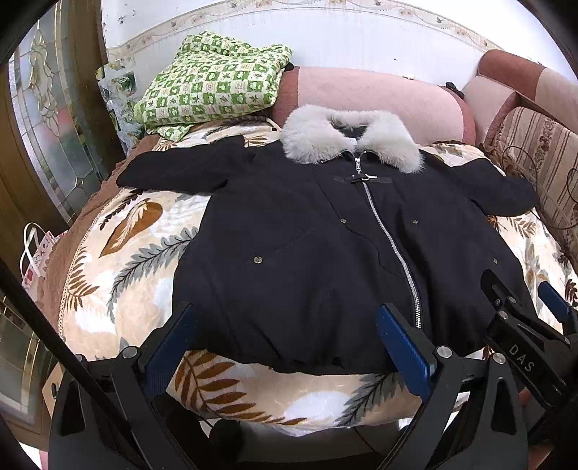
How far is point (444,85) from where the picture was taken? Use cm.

Approx. 63.1 cm.

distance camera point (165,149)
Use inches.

Approx. 23.3 in.

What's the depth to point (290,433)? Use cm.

Approx. 21.7 cm.

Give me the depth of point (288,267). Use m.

Approx. 0.241 m.

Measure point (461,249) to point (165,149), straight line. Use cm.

Approx. 78.6 cm.

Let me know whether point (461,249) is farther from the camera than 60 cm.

No.

